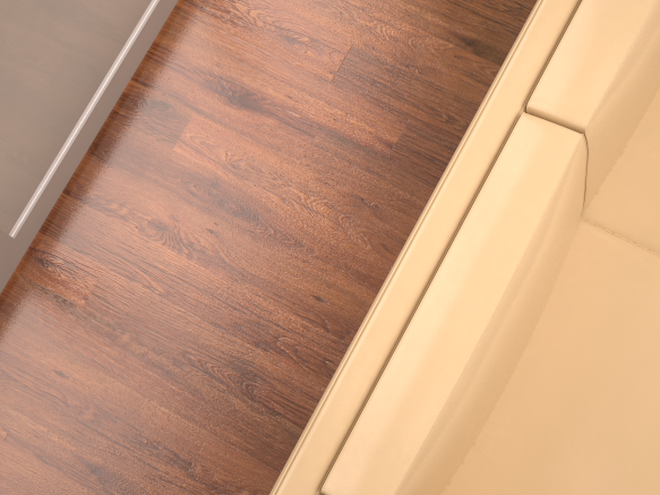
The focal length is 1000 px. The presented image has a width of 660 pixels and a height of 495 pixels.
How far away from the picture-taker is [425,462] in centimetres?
174

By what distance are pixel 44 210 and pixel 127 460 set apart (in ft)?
2.32

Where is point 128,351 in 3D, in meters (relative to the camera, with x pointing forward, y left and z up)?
(2.65, 0.54, -0.28)

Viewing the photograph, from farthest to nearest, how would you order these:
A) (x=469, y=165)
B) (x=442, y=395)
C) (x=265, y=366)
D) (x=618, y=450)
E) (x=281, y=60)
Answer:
1. (x=281, y=60)
2. (x=265, y=366)
3. (x=618, y=450)
4. (x=469, y=165)
5. (x=442, y=395)

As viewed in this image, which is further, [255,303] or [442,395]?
[255,303]

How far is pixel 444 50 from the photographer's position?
2793 millimetres

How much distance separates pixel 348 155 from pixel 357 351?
103cm

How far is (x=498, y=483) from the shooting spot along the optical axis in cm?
210

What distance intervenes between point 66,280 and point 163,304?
0.91 ft

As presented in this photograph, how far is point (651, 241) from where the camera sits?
87.3 inches

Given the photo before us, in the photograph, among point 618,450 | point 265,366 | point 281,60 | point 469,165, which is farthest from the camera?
point 281,60

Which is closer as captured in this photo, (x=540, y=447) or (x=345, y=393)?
(x=345, y=393)

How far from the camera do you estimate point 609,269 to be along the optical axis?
220 cm

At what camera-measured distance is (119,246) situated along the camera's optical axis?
2.72 metres

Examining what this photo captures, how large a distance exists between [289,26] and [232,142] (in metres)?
0.37

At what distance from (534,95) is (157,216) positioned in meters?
1.22

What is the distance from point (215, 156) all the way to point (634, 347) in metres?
1.24

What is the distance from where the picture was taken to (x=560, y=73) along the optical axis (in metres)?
1.88

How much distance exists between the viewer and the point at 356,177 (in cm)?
272

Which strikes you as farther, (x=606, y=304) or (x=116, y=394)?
(x=116, y=394)

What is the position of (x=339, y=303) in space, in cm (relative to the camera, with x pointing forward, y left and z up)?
(264, -2, -15)

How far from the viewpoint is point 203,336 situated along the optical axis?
264 cm

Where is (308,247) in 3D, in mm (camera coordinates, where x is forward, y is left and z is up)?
(2681, 58, -1)
